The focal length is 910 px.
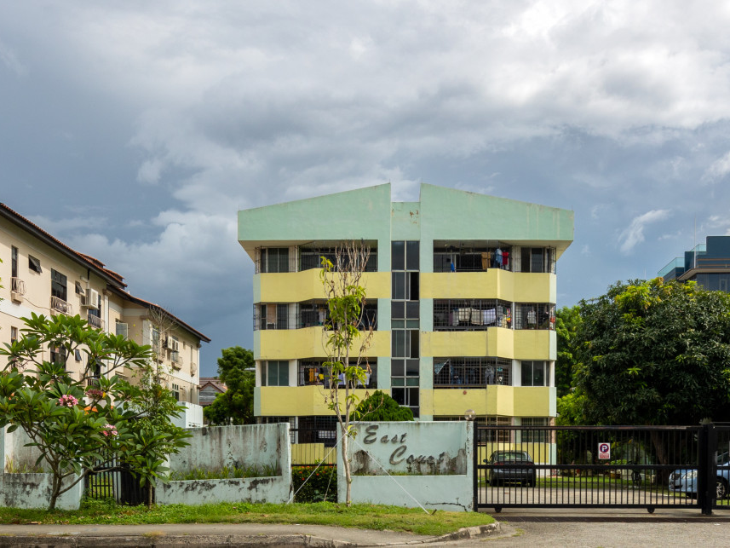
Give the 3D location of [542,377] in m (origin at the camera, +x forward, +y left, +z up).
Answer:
(39.84, -7.81, -4.58)

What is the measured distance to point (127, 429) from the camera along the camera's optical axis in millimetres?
14451

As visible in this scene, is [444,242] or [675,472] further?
[444,242]

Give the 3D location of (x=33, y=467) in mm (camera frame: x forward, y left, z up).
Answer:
(17363, 6294, -3676)

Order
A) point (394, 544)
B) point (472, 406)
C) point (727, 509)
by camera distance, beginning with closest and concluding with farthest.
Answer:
point (394, 544), point (727, 509), point (472, 406)

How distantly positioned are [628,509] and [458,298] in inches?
830

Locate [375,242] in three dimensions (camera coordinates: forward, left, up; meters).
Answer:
(39.72, -0.46, 1.38)

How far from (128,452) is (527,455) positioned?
11.3m

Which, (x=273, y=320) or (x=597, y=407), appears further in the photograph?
(x=273, y=320)

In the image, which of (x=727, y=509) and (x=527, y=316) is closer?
(x=727, y=509)

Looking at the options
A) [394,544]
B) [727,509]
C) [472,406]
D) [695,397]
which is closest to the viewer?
[394,544]

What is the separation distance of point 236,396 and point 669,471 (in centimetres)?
4896

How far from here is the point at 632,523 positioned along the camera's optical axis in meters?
16.7

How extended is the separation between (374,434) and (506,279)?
22.9 metres

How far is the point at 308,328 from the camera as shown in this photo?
1545 inches

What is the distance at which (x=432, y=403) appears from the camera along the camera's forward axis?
38830 millimetres

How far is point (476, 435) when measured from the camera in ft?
56.3

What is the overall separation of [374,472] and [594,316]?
1863cm

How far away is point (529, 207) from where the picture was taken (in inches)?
1552

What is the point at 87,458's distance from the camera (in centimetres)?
1430

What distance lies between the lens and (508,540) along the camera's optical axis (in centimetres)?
1399

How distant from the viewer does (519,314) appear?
3989 centimetres

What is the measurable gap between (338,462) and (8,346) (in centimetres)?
630
